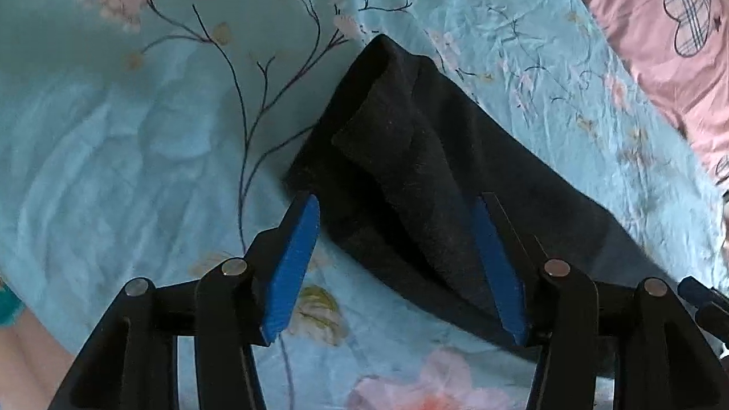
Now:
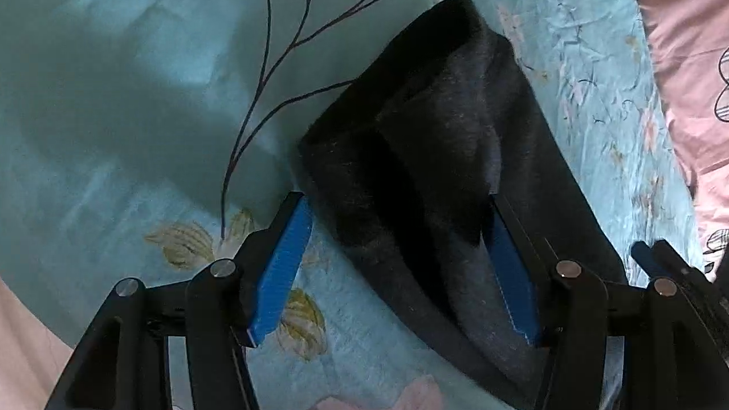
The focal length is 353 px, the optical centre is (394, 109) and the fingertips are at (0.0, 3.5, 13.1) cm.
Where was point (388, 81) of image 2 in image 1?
[340, 119]
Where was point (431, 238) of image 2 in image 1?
[399, 219]
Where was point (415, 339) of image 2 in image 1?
[425, 314]
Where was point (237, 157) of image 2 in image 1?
[243, 196]
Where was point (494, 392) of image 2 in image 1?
[519, 353]
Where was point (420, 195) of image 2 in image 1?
[378, 187]
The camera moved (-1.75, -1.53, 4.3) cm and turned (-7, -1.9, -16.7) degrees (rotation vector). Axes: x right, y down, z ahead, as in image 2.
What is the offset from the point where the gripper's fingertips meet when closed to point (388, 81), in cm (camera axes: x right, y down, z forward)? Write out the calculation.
Same point in image 1: (340, 119)
Lens distortion: small
Corrected for the turn = (340, 119) rotated by (7, 1.9, 16.7) degrees = (357, 62)
Parallax in x = 357 − 388 = -31 px
Pixels from centre = 357 − 394 = -37 px
Depth = (focal length × move right − pixels from centre × move ahead) / parallax = (353 × (-1.75) − (-37) × 4.3) / (-31) = (-617.75 − (-159.1)) / (-31) = -458.65 / (-31) = 14.8 cm
Right of the camera = (x − centre x) × depth / focal length = (388 − 394) × 14.8 / 353 = -0.3 cm
Down from the camera = (y − centre y) × depth / focal length = (81 − 109) × 14.8 / 353 = -1.2 cm
From the fingertips = (right, down, depth) − fingertips = (-0.3, -1.2, 14.8) − (0.0, 3.5, 13.1) = (-0.3, -4.7, 1.7) cm
If I closed now, would that point be between the fingertips? no
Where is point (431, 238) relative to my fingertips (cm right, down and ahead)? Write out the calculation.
Same point in image 1: (399, 219)
Lens distortion: small
Corrected for the turn = (399, 219) rotated by (7, 1.9, 16.7) degrees = (385, 172)
Parallax in y = 172 − 238 = -66 px
Pixels from centre = 172 − 109 = 63 px
Depth = (focal length × move down − pixels from centre × move ahead) / parallax = (353 × (-1.53) − 63 × 4.3) / (-66) = (-540.09 − 270.9) / (-66) = -810.99 / (-66) = 12.3 cm
Right of the camera ≈ 1.3 cm
Down from the camera ≈ 4.7 cm
From the fingertips = (right, down, depth) − fingertips = (1.3, 4.7, 12.3) − (0.0, 3.5, 13.1) = (1.3, 1.2, -0.8) cm
If I closed now, would that point be between the fingertips? maybe
